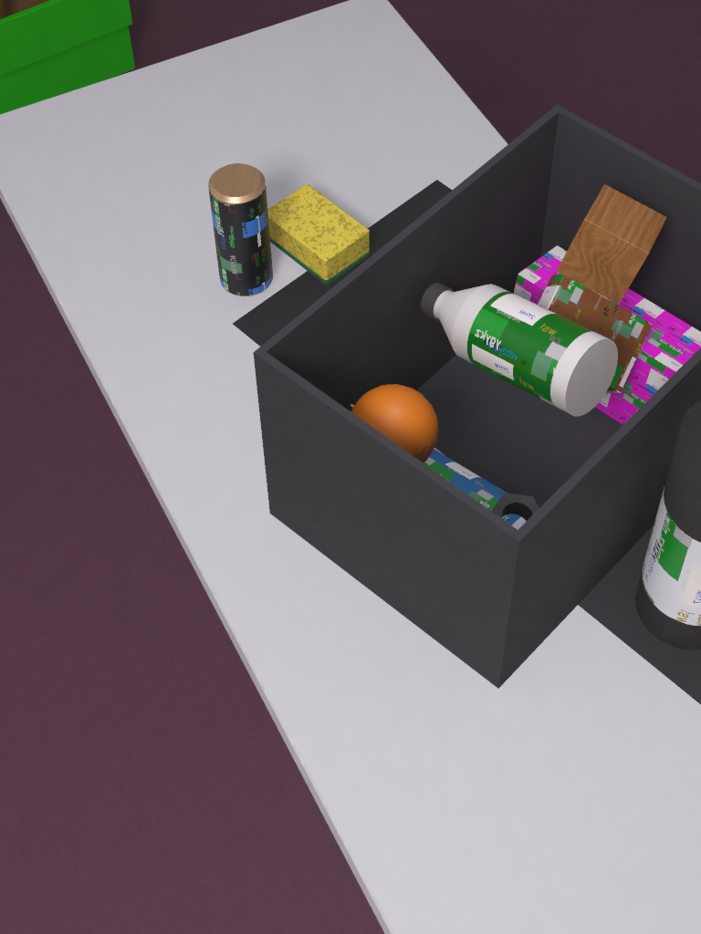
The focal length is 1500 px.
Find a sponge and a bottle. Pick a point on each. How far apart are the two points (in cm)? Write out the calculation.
Sponge: at (318, 233), depth ≈ 147.7 cm
Bottle: at (525, 345), depth ≈ 119.2 cm
Difference across the image ≈ 21.7 cm
Depth difference = 147.7 - 119.2 = 28.5 cm
Straight-line distance = √(difference across the image² + depth difference²) = √(21.7² + 28.5²) = 35.8 cm
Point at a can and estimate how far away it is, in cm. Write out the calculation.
Location: (241, 229)
Edges: (213, 232), (268, 227)
Size in pixels = √((268 - 213)² + (232 - 227)²) = 55 px
Actual size ≈ 5.2 cm
Distance from the camera = focal length · actual size / size in pixels = 1500 · 5.2 / 55 = 141.8 cm
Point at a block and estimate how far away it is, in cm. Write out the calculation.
Location: (612, 243)
Edges: (588, 287), (635, 200)
Size in pixels = √((635 - 588)² + (287 - 200)²) = 99 px
Actual size ≈ 8.2 cm
Distance from the camera = focal length · actual size / size in pixels = 1500 · 8.2 / 99 = 124.2 cm
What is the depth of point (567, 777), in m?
1.177
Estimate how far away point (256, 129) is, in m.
1.625
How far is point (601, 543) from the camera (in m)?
1.216
